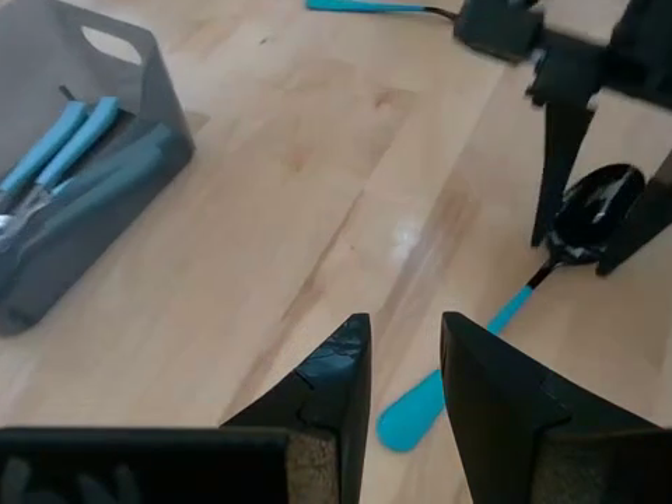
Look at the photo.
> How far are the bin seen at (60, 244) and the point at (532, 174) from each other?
30.5 cm
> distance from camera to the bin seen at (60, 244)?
29.5 cm
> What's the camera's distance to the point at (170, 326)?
26.3 cm
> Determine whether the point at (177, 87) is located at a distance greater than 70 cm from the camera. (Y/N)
N
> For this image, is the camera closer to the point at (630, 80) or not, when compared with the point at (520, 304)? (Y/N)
Y
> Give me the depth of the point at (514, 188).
28.1 cm
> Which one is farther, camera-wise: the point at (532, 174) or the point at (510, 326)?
the point at (532, 174)
